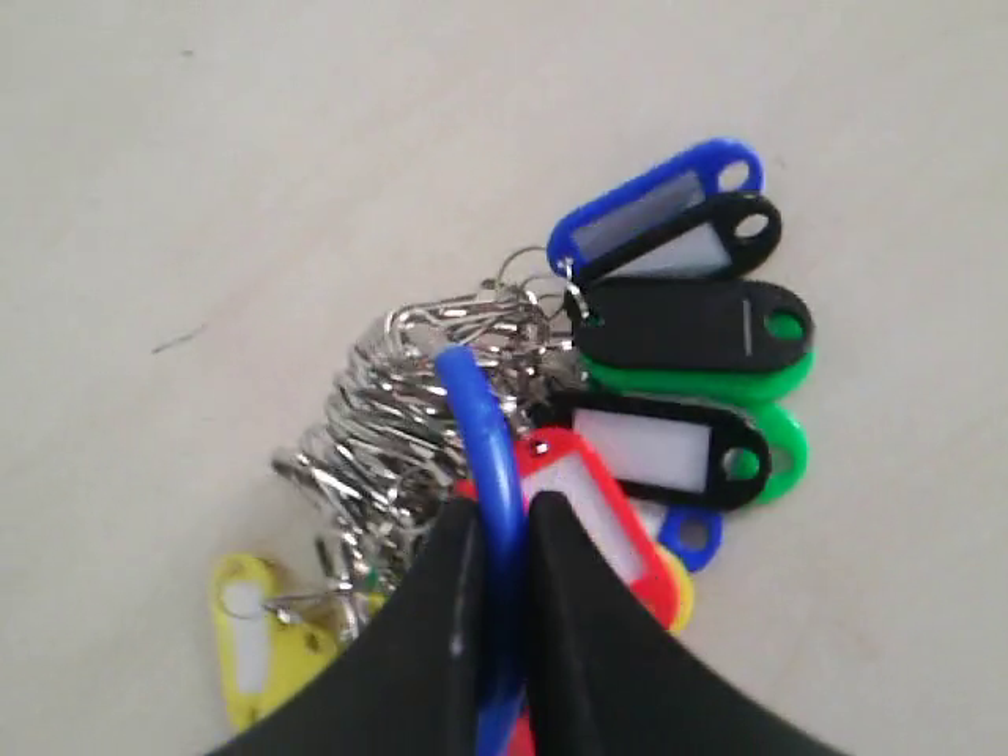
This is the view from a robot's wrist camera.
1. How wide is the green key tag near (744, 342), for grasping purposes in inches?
0.9 inches
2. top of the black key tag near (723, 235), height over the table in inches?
0.7 inches
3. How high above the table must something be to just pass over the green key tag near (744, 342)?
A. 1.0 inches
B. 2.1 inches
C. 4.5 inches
A
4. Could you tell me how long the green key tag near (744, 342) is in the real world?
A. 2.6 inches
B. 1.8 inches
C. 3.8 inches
B
